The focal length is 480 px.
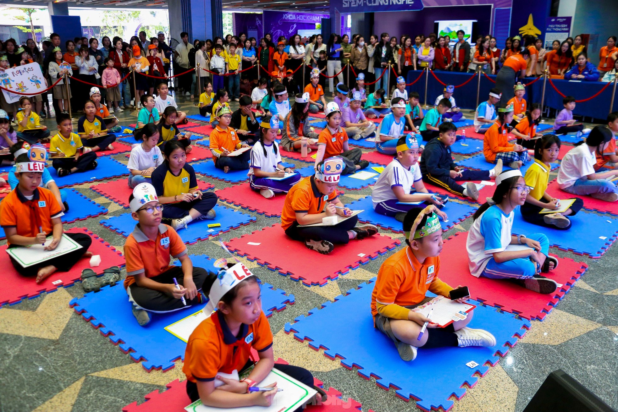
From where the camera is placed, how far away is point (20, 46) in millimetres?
14875

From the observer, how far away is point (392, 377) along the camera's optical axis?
3576mm

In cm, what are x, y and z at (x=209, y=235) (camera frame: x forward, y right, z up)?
(630, -131, -39)

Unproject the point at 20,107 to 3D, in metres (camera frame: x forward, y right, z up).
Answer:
(10.71, -6.48, 2.22)

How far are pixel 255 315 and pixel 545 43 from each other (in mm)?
16803

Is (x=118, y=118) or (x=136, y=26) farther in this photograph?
(x=136, y=26)

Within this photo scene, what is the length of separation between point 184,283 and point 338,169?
2145 millimetres

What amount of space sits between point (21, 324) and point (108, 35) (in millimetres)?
37623

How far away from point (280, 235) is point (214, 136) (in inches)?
146

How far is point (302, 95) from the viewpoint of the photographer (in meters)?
10.6

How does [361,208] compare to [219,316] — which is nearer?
[219,316]

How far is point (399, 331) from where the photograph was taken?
3.70m

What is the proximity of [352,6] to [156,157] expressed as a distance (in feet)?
53.6

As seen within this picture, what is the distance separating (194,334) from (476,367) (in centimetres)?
222

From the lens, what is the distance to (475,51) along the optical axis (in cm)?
1608

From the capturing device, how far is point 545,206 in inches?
254

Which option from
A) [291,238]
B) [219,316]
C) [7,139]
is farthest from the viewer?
[7,139]

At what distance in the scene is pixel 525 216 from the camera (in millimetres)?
6672

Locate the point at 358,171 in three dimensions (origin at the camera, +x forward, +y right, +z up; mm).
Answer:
(9164, 945, 664)

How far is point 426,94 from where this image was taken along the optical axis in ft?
54.7

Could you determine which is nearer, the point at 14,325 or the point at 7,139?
the point at 14,325

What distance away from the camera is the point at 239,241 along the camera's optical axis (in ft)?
19.8

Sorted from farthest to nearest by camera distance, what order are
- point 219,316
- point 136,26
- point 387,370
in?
point 136,26, point 387,370, point 219,316
